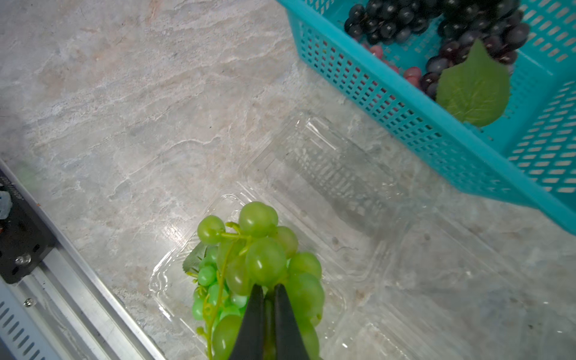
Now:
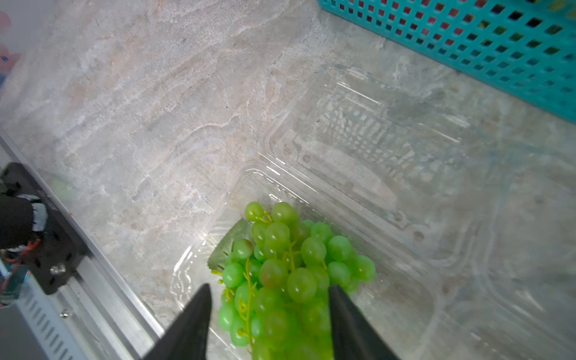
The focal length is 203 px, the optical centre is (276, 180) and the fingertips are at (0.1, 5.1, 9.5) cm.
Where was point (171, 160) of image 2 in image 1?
[153, 167]
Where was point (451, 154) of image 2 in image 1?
[378, 196]
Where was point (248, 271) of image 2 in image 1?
[219, 273]
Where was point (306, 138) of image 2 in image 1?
[276, 167]
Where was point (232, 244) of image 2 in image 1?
[205, 250]
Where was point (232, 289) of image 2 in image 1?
[204, 287]
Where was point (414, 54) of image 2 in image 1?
[364, 114]
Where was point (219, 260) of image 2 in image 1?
[193, 263]
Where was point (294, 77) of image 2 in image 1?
[271, 113]
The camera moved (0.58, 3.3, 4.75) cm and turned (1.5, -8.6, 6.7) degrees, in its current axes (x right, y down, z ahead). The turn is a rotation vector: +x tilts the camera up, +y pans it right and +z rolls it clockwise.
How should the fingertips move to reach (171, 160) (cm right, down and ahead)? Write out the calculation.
Match in image 1: (153, 167)
Lens distortion: small
Without the rotation = (153, 167) rotated by (-1.5, 8.6, -6.7) degrees = (191, 185)
Shift in y = 185 − 160 = 25 px
Pixels from centre = 185 − 180 = 5 px
Depth = (focal length × move down − pixels from centre × move ahead) ÷ shift = (203 × 3.3 − 5 × 4.75) ÷ 25 = (669.9 − 23.75) ÷ 25 = 646.15 ÷ 25 = 25.8 cm
Right of the camera ≈ -13.3 cm
Down from the camera ≈ -2.3 cm
From the fingertips = (right, down, depth) − fingertips = (-13.3, -2.3, 25.8) − (0.1, 5.1, 9.5) = (-13.4, -7.4, 16.3) cm
Would the fingertips close on that exact spot? no
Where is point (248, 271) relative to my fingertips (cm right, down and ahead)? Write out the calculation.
Match in image 1: (219, 273)
Lens distortion: small, but non-square pixels can throw off triangulation
Depth by eye ≈ 14.9 cm
Right of the camera ≈ -2.0 cm
Down from the camera ≈ 6.3 cm
From the fingertips = (right, down, depth) − fingertips = (-2.0, 6.3, 14.9) − (0.1, 5.1, 9.5) = (-2.1, 1.2, 5.4) cm
Would the fingertips close on that exact spot? no
